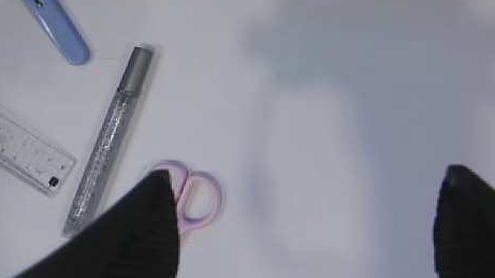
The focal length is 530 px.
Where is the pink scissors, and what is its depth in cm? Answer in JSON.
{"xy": [185, 180], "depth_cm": 34.6}
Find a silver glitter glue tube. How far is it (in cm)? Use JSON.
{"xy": [120, 111], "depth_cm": 34.7}
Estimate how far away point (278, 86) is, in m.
0.350
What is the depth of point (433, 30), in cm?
34.6
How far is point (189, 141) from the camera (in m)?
0.351
